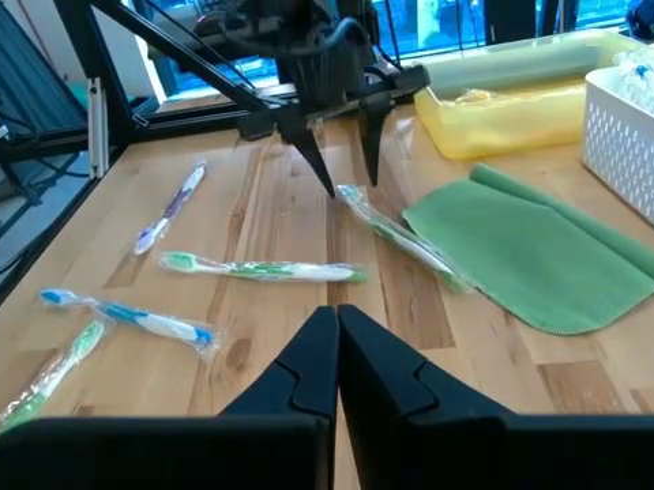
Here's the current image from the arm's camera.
In this picture, how far from the camera is point (151, 398)? In m, please. Number only.
0.295
What depth would a depth sensor at the camera report for point (579, 192)? In m, please. Number only.
0.421
How much distance separates the camera from point (245, 255)? In m, please. Number only.
0.413
Is point (556, 45) out past 1.5 m from the camera? (Y/N)
N
